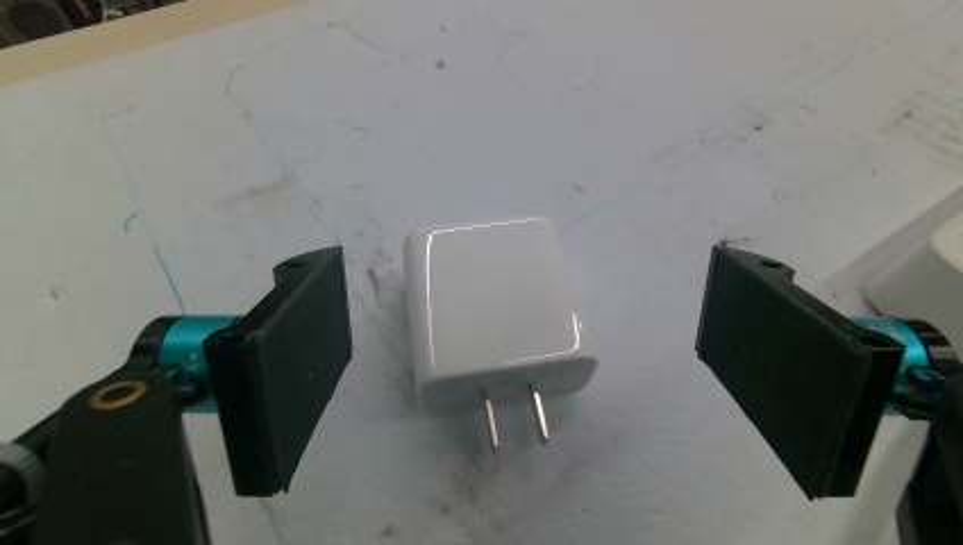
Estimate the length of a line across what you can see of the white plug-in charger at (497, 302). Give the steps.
True span ≈ 5.1 cm
Edge pixels: (489, 222), (509, 403)
Span in the image = √((509 − 489)² + (403 − 222)²) = 182 px
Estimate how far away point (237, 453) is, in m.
0.073
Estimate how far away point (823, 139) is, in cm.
21.5
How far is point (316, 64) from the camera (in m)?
0.237
